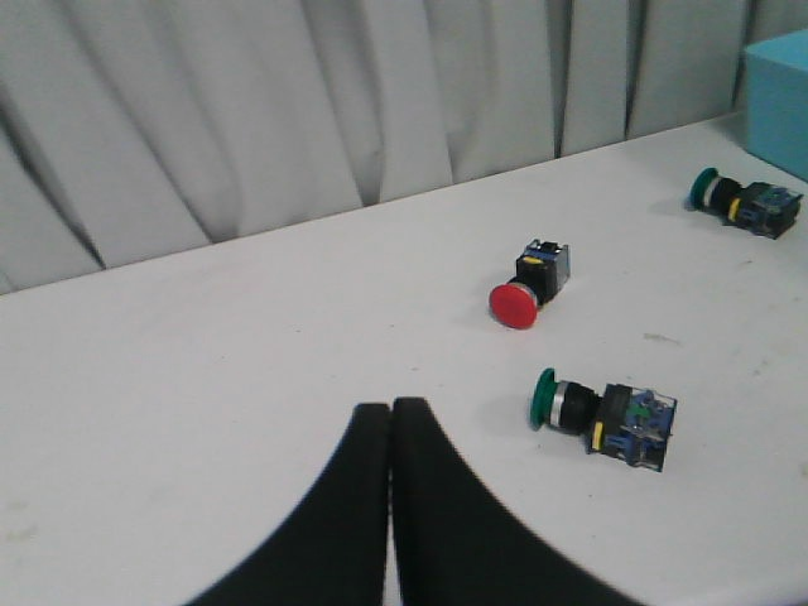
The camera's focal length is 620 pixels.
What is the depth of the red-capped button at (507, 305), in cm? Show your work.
Actual span ≈ 3.7 cm
Endpoints: (490, 305), (537, 305)
Apparent span = 537 − 490 = 47 px
Distance from the camera = focal length × actual span ÷ apparent span = 620 × 3.7 ÷ 47 = 48.8 cm
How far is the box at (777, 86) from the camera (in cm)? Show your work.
Actual span ≈ 11.8 cm
Endpoints: (777, 38), (777, 166)
Apparent span = 166 − 38 = 128 px
Distance from the camera = focal length × actual span ÷ apparent span = 620 × 11.8 ÷ 128 = 57.2 cm
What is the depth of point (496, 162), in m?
0.679
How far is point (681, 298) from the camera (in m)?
0.476
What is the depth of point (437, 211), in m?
0.650
